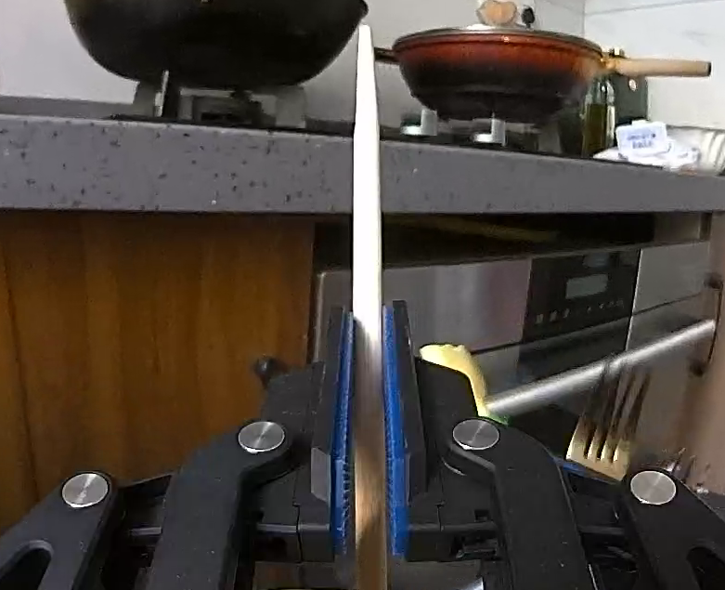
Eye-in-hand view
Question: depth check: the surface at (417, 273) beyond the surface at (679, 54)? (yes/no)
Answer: no

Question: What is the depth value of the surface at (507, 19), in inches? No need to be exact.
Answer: 31

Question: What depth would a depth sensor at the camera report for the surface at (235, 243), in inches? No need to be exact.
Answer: 13

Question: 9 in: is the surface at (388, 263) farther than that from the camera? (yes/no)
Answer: yes

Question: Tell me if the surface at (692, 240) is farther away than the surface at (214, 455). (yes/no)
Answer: yes

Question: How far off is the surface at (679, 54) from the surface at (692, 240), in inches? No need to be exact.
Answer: 26

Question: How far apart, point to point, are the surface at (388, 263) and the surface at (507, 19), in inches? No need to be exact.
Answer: 23

